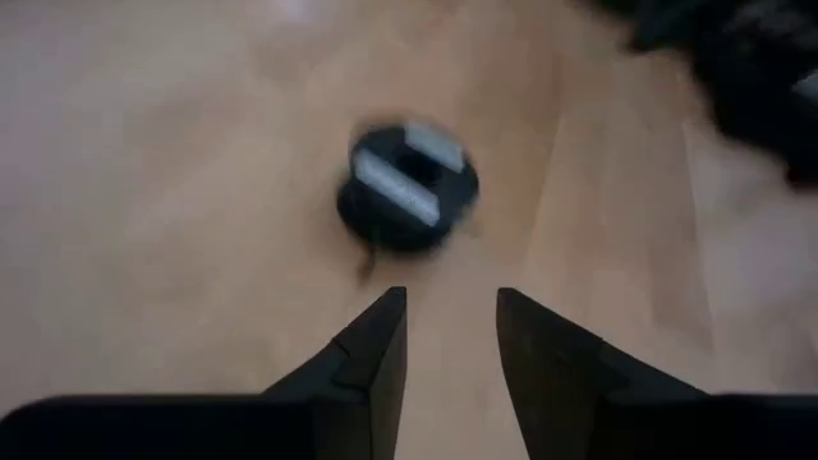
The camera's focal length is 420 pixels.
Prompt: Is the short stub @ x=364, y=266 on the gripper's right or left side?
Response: Left

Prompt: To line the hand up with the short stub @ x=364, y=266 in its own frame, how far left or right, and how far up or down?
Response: 1.3 in left / 1.0 in down

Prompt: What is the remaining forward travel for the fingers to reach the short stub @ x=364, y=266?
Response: 3.3 in

